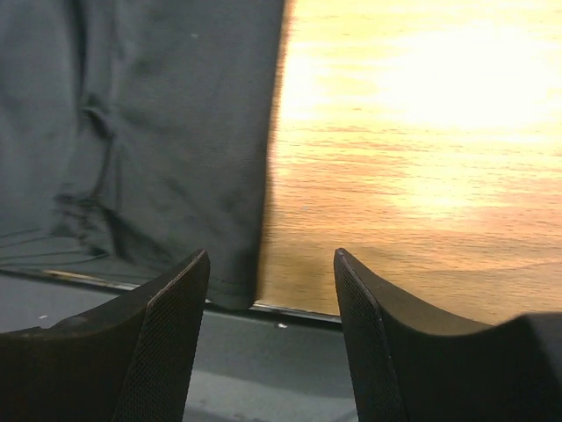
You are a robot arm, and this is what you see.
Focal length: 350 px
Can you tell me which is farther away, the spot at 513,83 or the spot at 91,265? spot at 91,265
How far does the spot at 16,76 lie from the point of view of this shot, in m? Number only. 0.187
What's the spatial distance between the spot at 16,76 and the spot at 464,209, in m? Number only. 0.242
